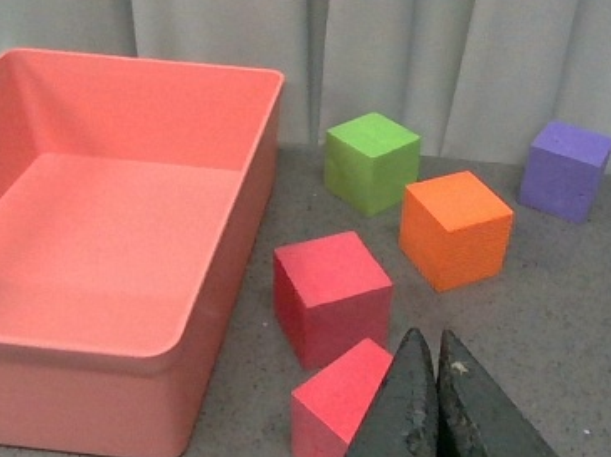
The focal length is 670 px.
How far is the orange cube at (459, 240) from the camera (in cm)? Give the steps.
Real size ≈ 8.4 cm
Endpoints: (440, 178), (473, 282)
Apparent size = √((473 − 440)² + (282 − 178)²) = 109 px
Distance = focal length × real size / apparent size = 670 × 8.4 / 109 = 51.6 cm
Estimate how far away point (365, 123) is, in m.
0.60
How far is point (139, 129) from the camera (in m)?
0.61
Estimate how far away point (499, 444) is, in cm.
7.4
